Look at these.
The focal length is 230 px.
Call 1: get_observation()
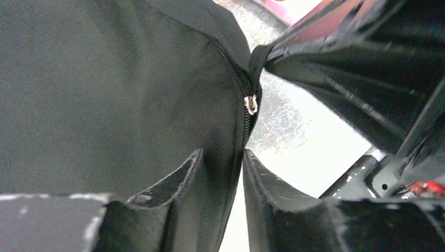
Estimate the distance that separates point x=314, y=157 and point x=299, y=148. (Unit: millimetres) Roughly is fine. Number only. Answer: 19
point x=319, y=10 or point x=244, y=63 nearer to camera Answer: point x=319, y=10
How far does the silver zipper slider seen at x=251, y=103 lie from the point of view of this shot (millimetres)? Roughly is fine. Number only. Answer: 142
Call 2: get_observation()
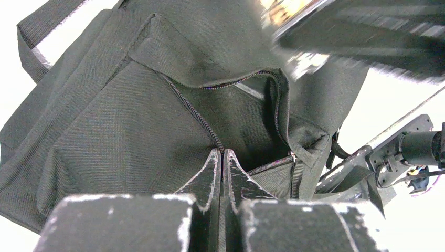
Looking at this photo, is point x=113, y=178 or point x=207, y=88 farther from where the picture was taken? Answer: point x=207, y=88
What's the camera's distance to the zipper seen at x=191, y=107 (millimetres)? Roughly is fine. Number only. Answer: 212
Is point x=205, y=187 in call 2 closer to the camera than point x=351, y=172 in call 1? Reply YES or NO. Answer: YES
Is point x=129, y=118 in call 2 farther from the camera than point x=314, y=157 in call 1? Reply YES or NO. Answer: NO
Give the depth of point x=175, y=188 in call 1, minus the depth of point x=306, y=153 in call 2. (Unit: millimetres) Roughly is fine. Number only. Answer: -122
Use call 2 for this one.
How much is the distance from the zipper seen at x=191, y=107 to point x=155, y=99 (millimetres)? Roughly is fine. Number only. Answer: 34
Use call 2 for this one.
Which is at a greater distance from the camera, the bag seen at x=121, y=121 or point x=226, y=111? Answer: point x=226, y=111
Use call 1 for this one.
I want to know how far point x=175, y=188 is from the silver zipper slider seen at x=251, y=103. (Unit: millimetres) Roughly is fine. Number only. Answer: 77
